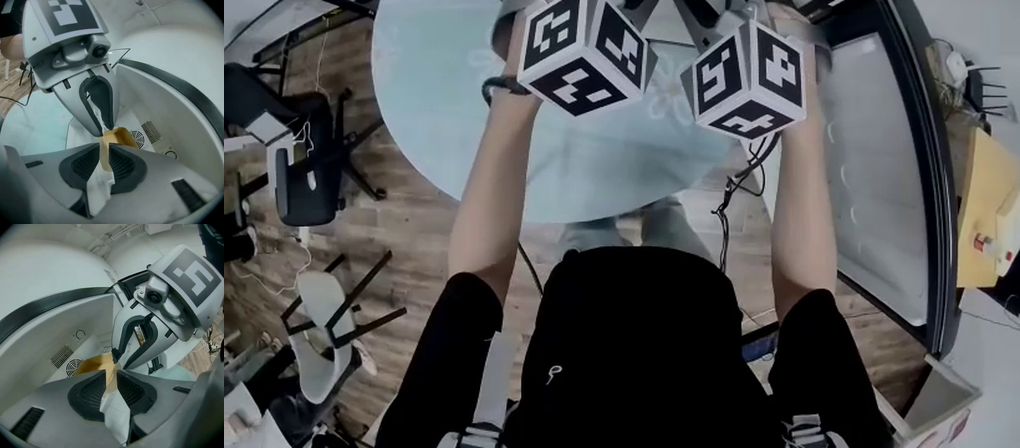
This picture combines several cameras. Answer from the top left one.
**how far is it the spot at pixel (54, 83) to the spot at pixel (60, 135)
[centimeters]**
38.5 cm

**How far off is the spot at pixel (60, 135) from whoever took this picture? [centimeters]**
31.1 cm

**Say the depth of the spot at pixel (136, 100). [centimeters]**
33.5 cm

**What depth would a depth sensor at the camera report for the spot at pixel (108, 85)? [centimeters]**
11.3 cm

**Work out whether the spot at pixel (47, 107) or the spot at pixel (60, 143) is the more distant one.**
The spot at pixel (47, 107)

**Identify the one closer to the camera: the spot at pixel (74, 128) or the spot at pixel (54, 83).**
The spot at pixel (54, 83)

